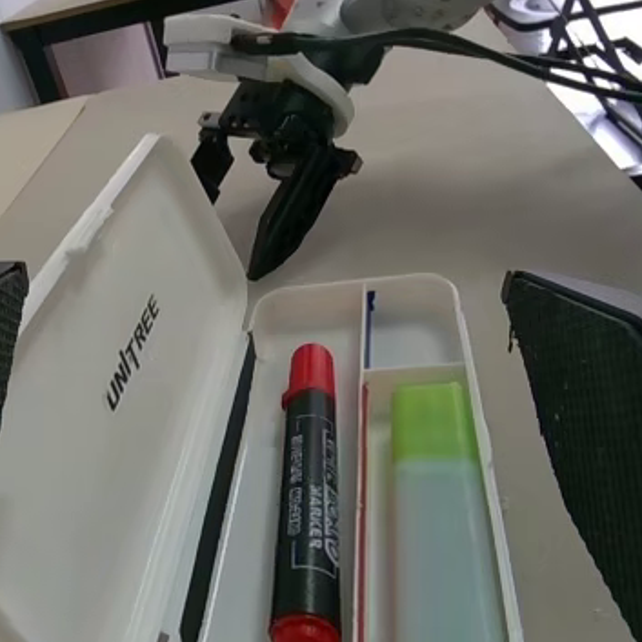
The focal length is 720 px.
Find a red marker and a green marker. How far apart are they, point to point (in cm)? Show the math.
Red marker: pixel (308, 528), depth ≈ 20.8 cm
Green marker: pixel (433, 533), depth ≈ 20.4 cm
Gap across the image ≈ 3.5 cm
Depth gap = 20.8 − 20.4 = 0.4 cm
Total distance = √(gap across the image² + depth gap²) = √(3.5² + 0.4²) = 3.5 cm
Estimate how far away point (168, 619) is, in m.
0.20
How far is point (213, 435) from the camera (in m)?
0.26
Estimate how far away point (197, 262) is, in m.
0.31
